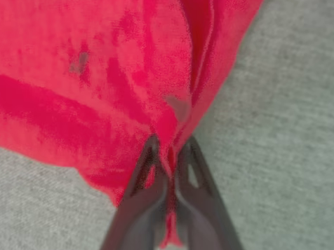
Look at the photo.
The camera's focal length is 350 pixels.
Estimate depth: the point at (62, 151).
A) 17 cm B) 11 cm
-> B)
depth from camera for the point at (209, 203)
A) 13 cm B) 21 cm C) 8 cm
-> C)
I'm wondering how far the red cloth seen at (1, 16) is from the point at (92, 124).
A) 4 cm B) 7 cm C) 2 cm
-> A)
